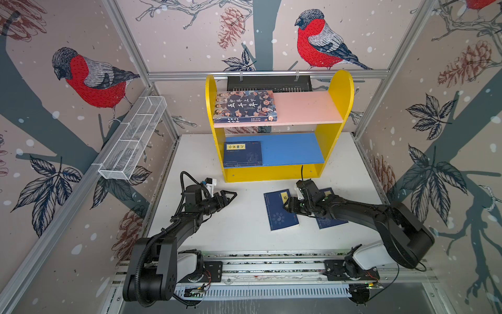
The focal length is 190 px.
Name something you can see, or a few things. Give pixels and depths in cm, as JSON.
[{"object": "large illustrated colourful book", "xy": [231, 106], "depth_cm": 73.1}, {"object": "black vent panel", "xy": [303, 83], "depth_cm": 92.9}, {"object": "yellow pink blue shelf", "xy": [285, 156], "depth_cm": 92.3}]
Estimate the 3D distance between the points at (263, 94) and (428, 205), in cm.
78.4
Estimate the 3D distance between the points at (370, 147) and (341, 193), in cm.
36.5
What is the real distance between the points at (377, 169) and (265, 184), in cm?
64.1
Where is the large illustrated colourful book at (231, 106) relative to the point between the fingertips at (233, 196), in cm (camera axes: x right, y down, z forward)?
1.0, -38.0, -13.4
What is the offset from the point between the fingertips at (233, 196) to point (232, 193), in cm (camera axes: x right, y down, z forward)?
0.1, -2.4, -3.8
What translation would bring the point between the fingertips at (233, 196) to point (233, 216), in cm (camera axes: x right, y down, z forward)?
-0.3, 9.8, 2.2
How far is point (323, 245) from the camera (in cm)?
81.7
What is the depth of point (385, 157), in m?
0.985
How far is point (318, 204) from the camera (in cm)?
67.2
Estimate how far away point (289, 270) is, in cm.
75.8
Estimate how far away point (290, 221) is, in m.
0.843
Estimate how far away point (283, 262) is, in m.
0.774
